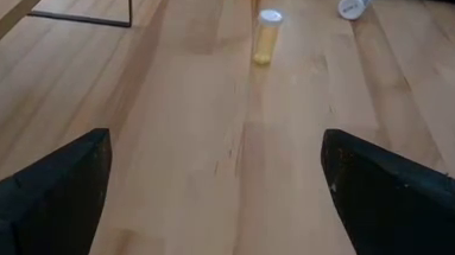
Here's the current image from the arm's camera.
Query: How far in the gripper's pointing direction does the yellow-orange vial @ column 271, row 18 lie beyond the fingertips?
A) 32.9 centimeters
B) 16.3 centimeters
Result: A
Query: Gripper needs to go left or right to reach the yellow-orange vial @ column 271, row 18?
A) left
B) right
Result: B
